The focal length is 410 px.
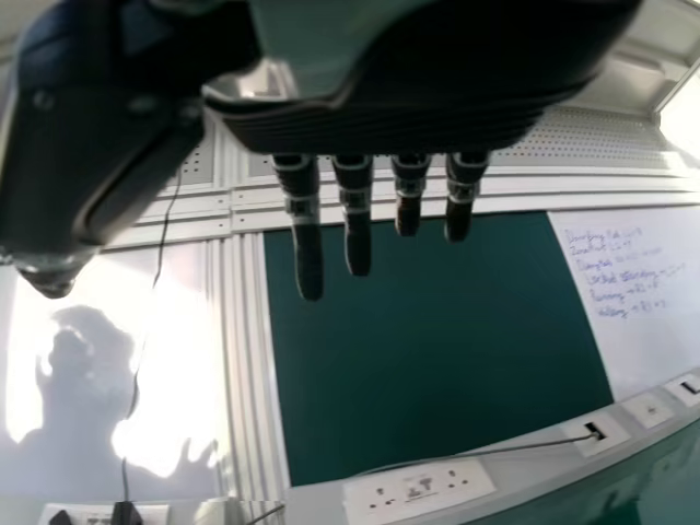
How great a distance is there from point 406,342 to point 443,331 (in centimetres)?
7.5

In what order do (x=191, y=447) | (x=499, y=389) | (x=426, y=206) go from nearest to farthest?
(x=191, y=447), (x=499, y=389), (x=426, y=206)

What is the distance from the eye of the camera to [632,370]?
777mm

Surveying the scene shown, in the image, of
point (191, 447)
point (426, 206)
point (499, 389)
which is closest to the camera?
point (191, 447)

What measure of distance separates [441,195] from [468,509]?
61.7 centimetres

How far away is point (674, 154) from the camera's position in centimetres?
114.5

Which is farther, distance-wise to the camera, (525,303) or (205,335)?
(525,303)

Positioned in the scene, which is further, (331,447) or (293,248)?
(293,248)

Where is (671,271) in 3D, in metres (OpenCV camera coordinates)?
(0.787, 0.023, 0.926)

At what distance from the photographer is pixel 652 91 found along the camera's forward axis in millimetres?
1065

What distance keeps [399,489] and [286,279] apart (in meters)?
0.412

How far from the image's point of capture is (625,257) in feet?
2.994

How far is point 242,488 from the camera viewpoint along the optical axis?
576 mm

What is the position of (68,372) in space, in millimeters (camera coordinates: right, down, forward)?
(-525, 189, 582)

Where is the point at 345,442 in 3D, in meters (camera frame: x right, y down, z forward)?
(-0.046, 0.293, 0.635)

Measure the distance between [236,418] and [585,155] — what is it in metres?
1.057

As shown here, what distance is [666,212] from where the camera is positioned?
3.351ft

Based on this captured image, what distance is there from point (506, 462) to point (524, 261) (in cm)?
42.5

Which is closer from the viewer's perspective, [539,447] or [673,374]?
[539,447]

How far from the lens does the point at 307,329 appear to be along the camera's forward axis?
0.713m

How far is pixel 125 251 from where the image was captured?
701mm

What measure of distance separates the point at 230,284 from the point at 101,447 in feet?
1.201

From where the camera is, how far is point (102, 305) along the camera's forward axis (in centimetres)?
64.8
